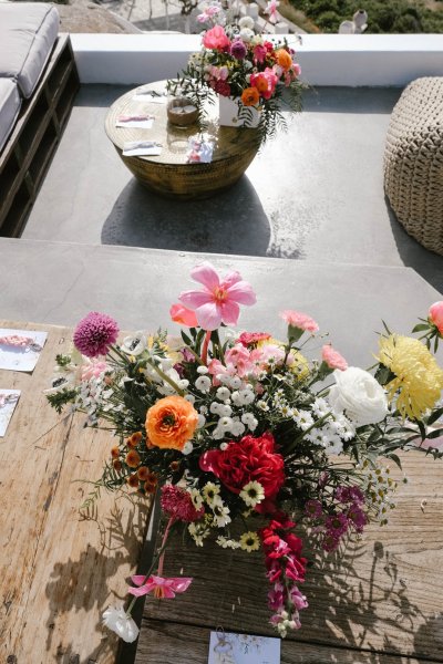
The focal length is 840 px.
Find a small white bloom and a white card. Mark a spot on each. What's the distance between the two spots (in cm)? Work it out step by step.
Small white bloom: at (358, 396), depth: about 98.2 cm
White card: at (243, 649), depth: about 114.5 cm
Difference across the image: about 38.2 cm
Depth difference = 114.5 - 98.2 = 16.3 cm
Total distance = sqrt(difference across the image^2 + depth difference^2) = sqrt(38.2^2 + 16.3^2) = 41.5 cm
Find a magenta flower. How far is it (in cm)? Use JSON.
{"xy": [217, 297], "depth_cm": 102.3}
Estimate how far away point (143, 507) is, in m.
1.301
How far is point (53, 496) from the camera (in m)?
1.313
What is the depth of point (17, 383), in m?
1.459
